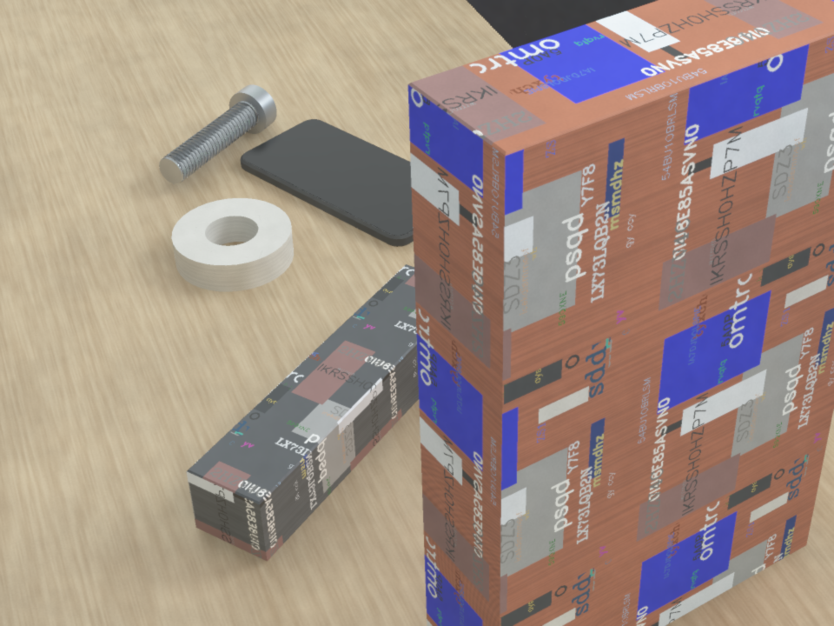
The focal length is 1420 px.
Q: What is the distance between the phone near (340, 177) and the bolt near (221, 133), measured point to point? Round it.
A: 9cm
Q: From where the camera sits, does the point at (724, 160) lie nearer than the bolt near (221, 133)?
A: yes
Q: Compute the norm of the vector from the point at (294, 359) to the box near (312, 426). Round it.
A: Around 11cm, point to point.
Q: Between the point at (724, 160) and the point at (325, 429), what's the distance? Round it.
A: ~27cm
